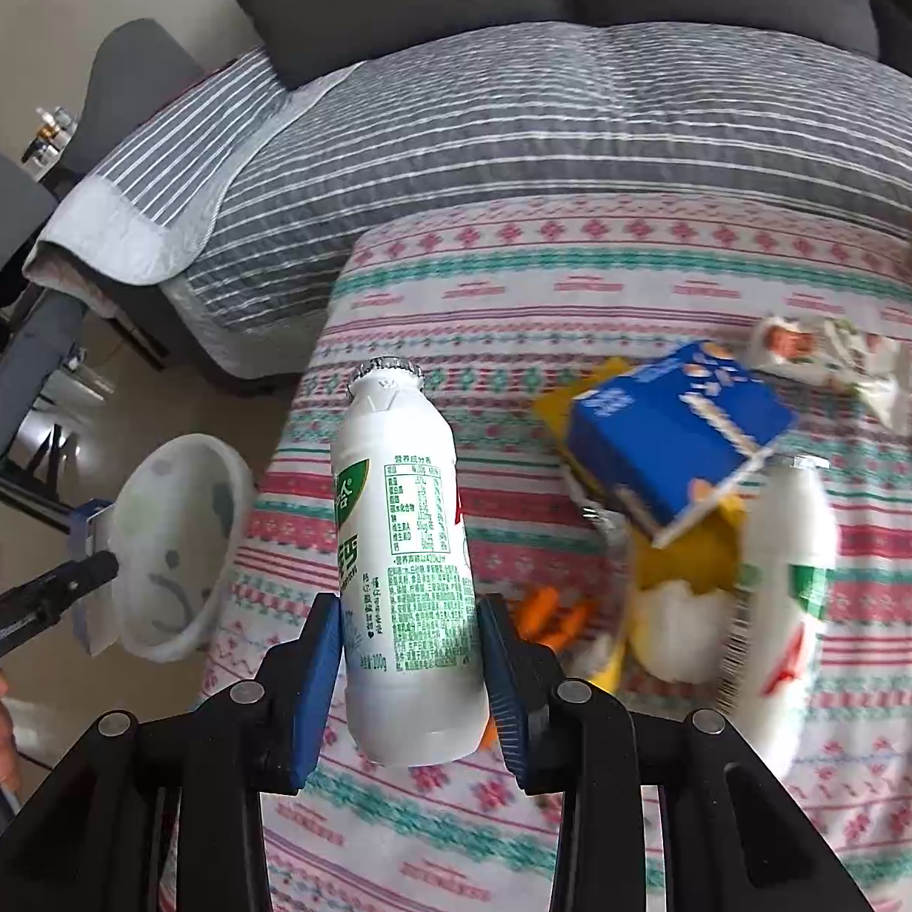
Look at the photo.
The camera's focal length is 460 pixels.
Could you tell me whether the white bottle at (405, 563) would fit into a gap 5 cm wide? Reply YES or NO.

YES.

